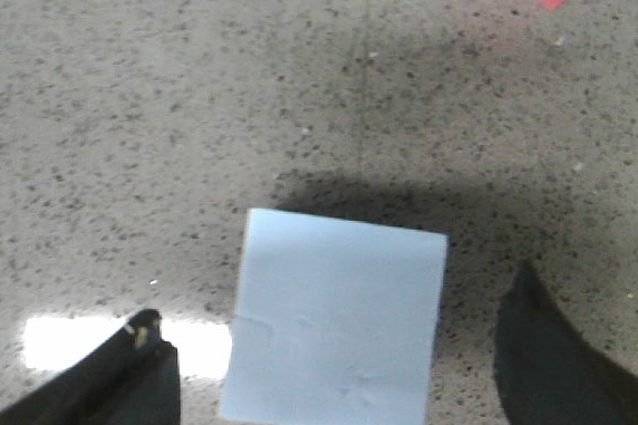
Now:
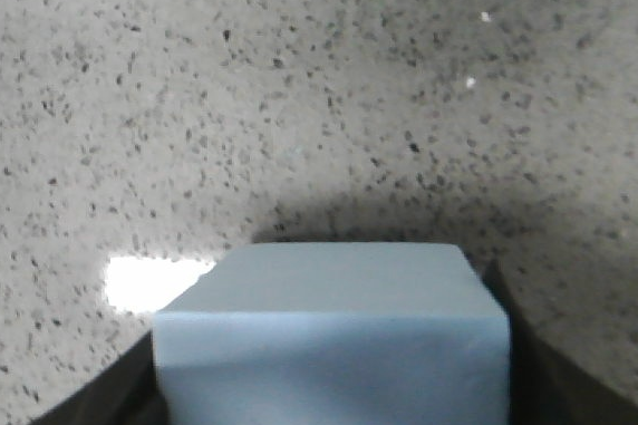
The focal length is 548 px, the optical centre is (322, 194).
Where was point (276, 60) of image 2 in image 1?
out of view
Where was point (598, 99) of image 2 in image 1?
[183, 145]
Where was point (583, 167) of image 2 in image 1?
[174, 191]
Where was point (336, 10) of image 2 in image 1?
[3, 83]
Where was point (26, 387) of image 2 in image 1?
out of view
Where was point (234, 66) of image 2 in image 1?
out of view
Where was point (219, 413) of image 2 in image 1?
out of view
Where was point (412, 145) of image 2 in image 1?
[55, 176]
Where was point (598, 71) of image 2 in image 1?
[183, 127]
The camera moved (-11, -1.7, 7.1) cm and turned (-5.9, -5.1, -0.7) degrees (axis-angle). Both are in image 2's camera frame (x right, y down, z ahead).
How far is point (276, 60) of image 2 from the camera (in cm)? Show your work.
In image 1: out of view, so can't triangulate
Depth by eye ≈ 15.5 cm
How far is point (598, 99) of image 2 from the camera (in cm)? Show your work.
In image 1: (183, 145)
Lens distortion: small
Corrected for the turn = (183, 145) rotated by (5.9, 5.1, 0.7) degrees = (233, 87)
Parallax in x = 233 - 598 = -365 px
Pixels from centre = 233 - 322 = -89 px
Depth = (focal length · move right - pixels from centre · move ahead) / parallax = (548 · (-11) - (-89) · 7.1) / (-365) = (-6028 - (-631.9)) / (-365) = -5396.1 / (-365) = 14.8 cm
